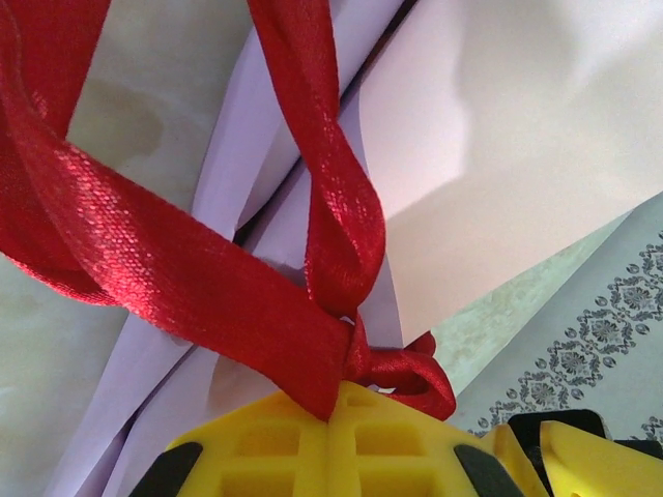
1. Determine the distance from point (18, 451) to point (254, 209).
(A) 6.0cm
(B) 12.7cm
(B)
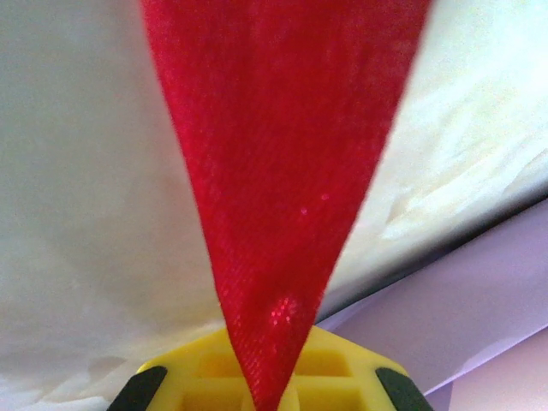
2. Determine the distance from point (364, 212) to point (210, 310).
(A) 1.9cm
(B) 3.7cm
(B)
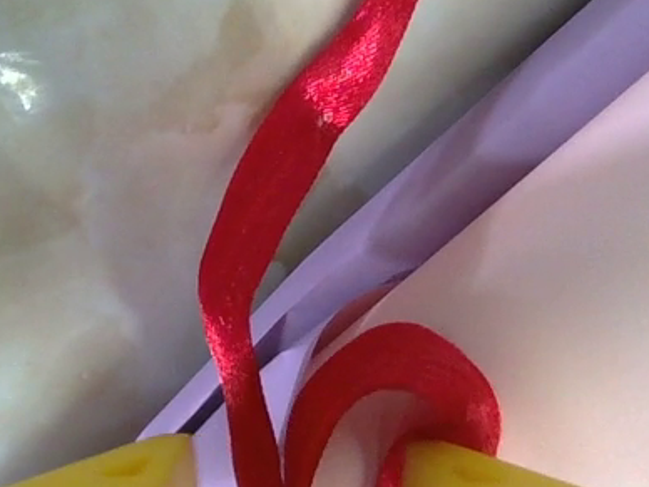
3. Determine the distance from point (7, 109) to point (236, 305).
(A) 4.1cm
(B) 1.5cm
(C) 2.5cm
(A)
